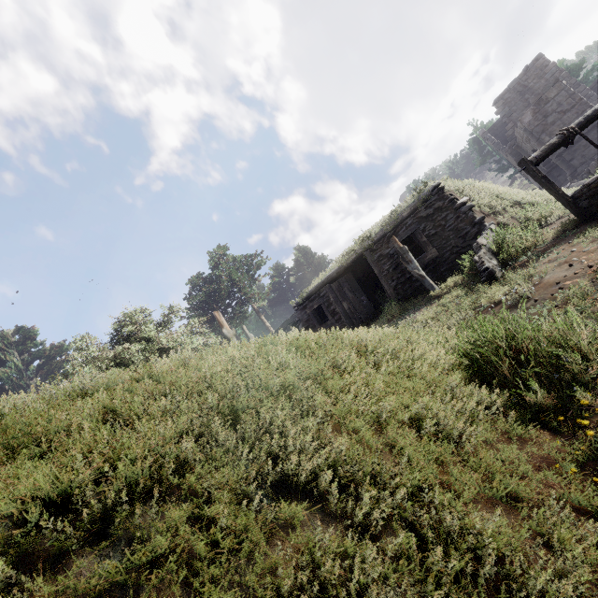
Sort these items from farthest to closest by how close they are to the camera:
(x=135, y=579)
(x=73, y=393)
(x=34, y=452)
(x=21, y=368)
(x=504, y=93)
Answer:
(x=21, y=368) > (x=504, y=93) > (x=73, y=393) > (x=34, y=452) > (x=135, y=579)

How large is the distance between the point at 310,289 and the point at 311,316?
1.37 m

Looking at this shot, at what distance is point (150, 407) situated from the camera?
2.14 meters

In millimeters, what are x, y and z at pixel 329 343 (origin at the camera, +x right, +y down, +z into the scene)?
(354, 517, 3482)

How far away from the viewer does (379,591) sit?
1.44 meters

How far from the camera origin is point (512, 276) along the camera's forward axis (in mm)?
5836

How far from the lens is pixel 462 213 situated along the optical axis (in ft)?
30.3

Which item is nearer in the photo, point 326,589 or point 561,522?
point 326,589

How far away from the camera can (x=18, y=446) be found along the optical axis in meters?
1.80

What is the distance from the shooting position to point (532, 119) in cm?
1959

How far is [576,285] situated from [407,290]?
23.0 ft

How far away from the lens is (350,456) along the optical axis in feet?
6.79

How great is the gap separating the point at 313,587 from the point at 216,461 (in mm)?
854

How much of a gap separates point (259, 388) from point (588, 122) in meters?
8.73

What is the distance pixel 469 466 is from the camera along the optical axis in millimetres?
2178

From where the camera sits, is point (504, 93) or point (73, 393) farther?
point (504, 93)

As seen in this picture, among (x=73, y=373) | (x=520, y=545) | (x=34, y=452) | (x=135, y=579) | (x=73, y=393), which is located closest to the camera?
(x=135, y=579)

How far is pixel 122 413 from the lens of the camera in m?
2.14

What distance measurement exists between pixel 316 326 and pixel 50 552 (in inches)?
531

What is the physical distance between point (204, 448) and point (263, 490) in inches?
18.9

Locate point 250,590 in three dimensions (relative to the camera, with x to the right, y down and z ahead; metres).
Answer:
(-0.22, 1.33, 1.36)

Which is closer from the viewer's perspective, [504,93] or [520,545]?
[520,545]

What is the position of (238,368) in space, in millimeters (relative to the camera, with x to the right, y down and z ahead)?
(-499, 576, 2475)
